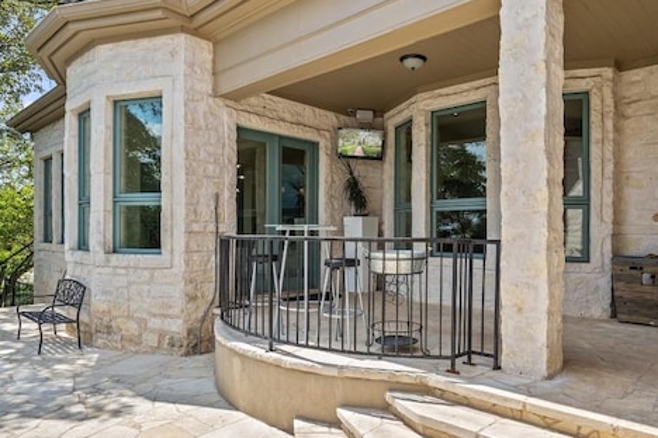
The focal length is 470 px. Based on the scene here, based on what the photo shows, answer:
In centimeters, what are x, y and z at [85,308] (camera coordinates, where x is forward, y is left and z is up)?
(532, 263, -98)

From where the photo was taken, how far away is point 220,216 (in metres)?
5.07

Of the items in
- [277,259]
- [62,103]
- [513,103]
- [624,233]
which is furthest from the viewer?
[62,103]

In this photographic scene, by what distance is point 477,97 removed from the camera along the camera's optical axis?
4.94m

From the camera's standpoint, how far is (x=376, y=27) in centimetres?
339

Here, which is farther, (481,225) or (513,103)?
(481,225)

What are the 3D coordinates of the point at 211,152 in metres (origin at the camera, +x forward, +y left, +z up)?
(5.02, 1.20, 0.68)

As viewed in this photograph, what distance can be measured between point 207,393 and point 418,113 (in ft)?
12.2

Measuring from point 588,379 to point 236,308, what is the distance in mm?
2705

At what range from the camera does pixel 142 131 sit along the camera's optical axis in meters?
5.16

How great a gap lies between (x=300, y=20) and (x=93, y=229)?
10.1 feet

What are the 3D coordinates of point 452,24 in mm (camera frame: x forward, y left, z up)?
(3152, -835, 1308)

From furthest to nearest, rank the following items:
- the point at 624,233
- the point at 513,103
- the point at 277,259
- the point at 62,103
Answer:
the point at 62,103, the point at 277,259, the point at 624,233, the point at 513,103

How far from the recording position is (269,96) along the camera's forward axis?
570 cm

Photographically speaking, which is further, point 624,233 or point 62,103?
point 62,103

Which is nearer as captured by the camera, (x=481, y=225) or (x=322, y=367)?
(x=322, y=367)

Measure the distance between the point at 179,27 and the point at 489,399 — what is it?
443 centimetres

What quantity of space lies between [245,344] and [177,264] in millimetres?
1687

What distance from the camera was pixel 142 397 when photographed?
364cm

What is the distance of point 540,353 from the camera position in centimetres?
247

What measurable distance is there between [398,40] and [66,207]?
4.50m

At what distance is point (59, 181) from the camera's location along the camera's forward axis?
7964 millimetres

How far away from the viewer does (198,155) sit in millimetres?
4911
